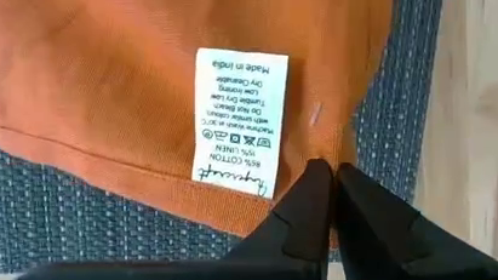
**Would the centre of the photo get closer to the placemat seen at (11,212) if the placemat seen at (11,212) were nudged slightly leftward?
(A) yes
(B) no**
B

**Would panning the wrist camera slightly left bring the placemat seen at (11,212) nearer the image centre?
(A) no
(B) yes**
B

